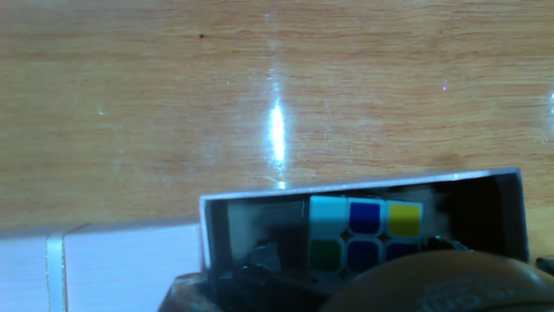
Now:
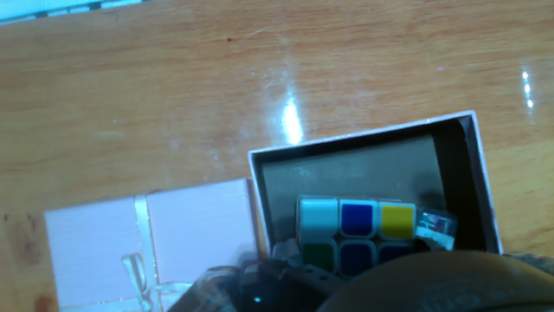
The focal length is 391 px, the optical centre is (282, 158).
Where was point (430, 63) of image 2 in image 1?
[455, 91]
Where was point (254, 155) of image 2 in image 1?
[208, 202]
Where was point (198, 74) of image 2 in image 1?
[157, 76]
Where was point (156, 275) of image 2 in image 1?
out of view
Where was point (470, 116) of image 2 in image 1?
[513, 174]
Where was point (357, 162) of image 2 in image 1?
hidden
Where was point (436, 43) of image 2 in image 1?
[465, 66]
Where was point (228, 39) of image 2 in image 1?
[201, 35]
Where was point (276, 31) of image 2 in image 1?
[263, 31]
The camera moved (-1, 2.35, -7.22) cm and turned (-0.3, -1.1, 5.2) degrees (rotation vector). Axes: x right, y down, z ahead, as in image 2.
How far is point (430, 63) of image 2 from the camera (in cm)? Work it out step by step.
In image 1: (455, 91)
Lens distortion: small
With the camera's turn undone = (455, 91) rotated by (0.3, 1.1, -5.2) degrees = (457, 72)
Disparity in x = 457 - 430 = 27 px
Pixels from centre = 457 - 282 = 175 px
Depth = (focal length * move right - pixels from centre * move ahead) / disparity = (391 * (-1) - 175 * (-7.22)) / 27 = (-391 - (-1263.5)) / 27 = 872.5 / 27 = 32.3 cm
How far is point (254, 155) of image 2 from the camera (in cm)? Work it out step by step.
In image 1: (208, 202)
Lens distortion: small
With the camera's turn undone = (208, 202) rotated by (0.3, 1.1, -5.2) degrees = (220, 206)
Disparity in y = 206 - 155 = 51 px
Pixels from centre = 206 - 158 = 48 px
Depth = (focal length * move down - pixels from centre * move ahead) / disparity = (391 * 2.35 - 48 * (-7.22)) / 51 = (918.85 - (-346.56)) / 51 = 1265.41 / 51 = 24.8 cm
